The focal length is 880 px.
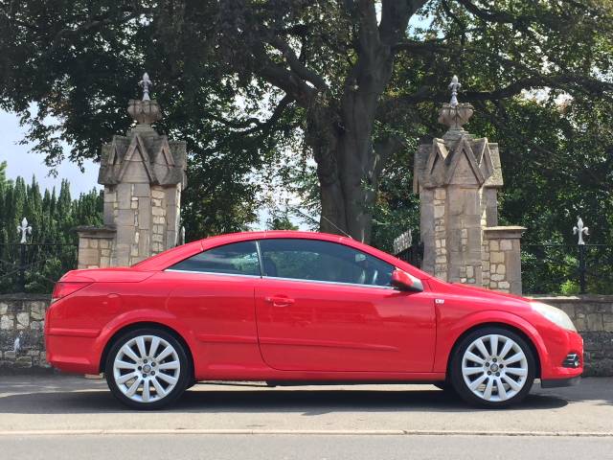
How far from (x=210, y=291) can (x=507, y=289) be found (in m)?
6.60

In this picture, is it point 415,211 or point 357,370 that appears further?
point 415,211

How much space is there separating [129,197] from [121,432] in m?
6.78

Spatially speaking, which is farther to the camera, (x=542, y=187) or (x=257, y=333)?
(x=542, y=187)

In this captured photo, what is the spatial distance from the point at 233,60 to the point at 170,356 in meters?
9.32

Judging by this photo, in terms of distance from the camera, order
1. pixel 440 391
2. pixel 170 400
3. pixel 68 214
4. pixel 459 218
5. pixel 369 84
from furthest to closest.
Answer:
pixel 68 214, pixel 369 84, pixel 459 218, pixel 440 391, pixel 170 400

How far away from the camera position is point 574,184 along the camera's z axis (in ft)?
67.3

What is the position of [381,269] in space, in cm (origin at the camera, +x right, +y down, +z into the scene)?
(66, 35, 774)

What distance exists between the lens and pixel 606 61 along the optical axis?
843 inches

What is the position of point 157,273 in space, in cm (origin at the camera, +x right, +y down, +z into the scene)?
(-130, 38, 766)

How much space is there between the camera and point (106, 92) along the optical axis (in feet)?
68.4

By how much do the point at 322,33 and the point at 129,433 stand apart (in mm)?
11903

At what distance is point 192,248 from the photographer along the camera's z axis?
7852mm

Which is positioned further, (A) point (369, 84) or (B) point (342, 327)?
(A) point (369, 84)

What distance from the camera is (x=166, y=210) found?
1303cm

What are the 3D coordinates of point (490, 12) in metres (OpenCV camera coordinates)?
(4.69, -5.52, 22.33)

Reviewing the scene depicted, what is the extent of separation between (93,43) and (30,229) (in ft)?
28.8

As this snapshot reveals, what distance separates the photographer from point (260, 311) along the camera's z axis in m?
7.49

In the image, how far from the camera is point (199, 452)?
568cm

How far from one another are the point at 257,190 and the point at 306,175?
167 centimetres

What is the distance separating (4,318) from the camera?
12188mm

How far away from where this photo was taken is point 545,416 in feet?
24.0

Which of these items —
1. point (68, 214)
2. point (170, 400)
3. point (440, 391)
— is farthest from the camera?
point (68, 214)
